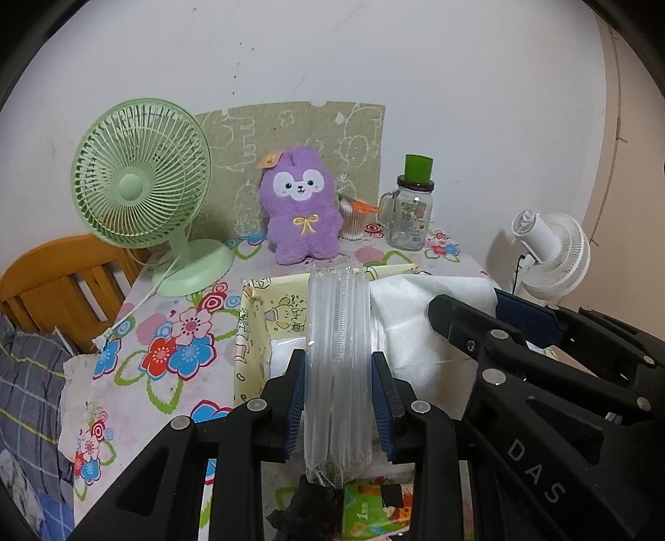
Estimate how far from the lens the spot at (x=181, y=234) is. Answer: 38.3 cm
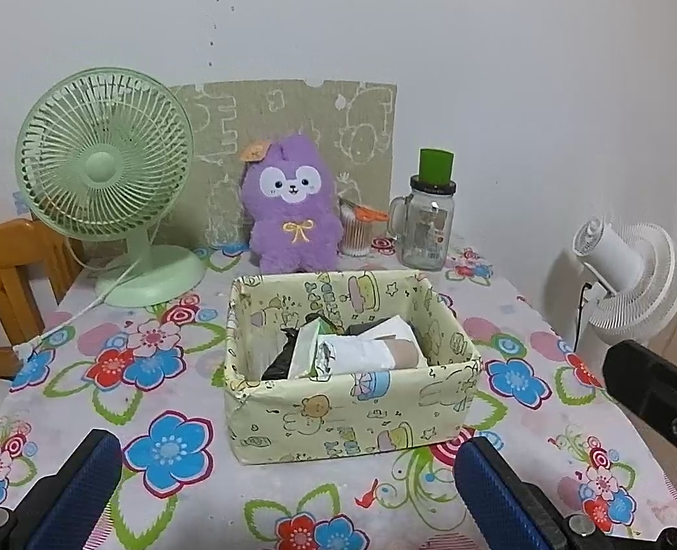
Estimate how far from the lens the spot at (x=8, y=531) is. Answer: 4.7 cm
